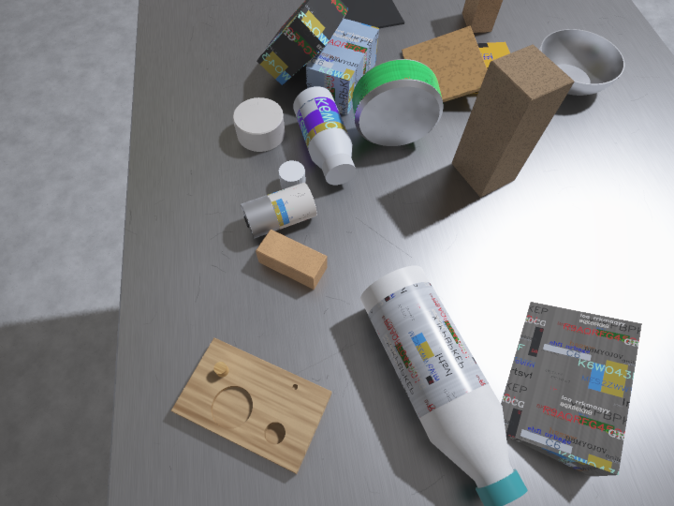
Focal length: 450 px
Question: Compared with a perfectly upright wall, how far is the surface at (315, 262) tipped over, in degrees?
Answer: 89

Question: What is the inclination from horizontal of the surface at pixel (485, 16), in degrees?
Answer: 90

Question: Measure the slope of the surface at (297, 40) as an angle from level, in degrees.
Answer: 90

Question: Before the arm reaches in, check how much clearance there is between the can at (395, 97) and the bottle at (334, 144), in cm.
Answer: 1.0

